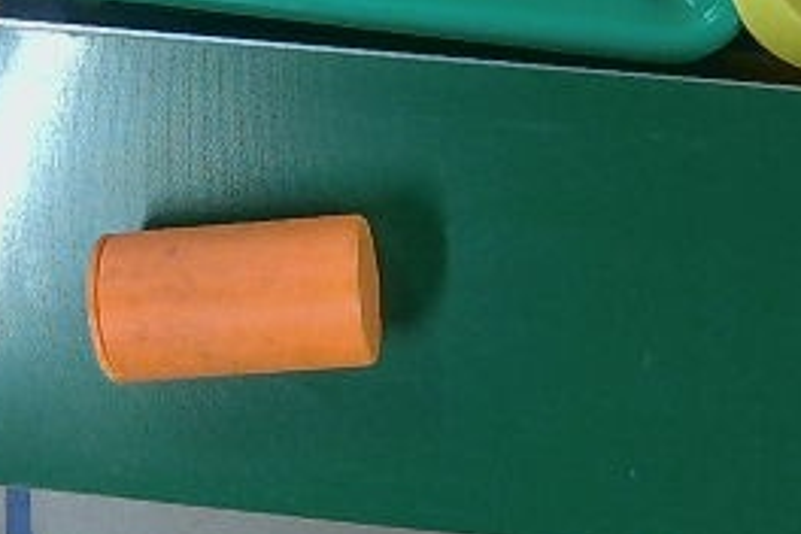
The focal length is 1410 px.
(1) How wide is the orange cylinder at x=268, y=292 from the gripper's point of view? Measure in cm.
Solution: Around 4.4 cm.
